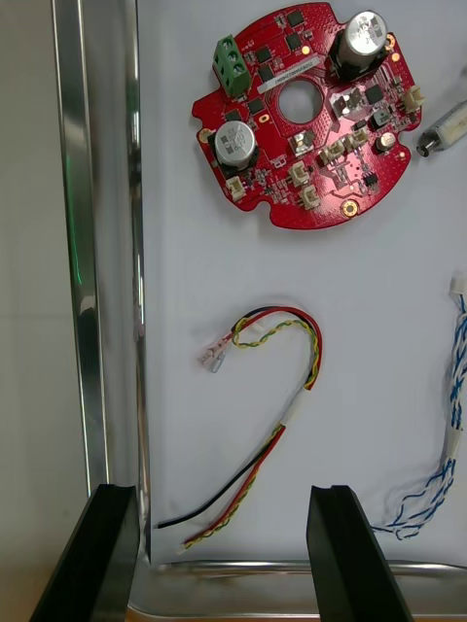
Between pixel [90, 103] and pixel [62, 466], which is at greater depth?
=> pixel [62, 466]
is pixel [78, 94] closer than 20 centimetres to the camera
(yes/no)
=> yes
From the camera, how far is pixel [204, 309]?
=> 19.1 centimetres
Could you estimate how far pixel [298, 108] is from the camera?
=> 16.2 centimetres
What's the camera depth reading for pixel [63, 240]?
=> 18.2 centimetres
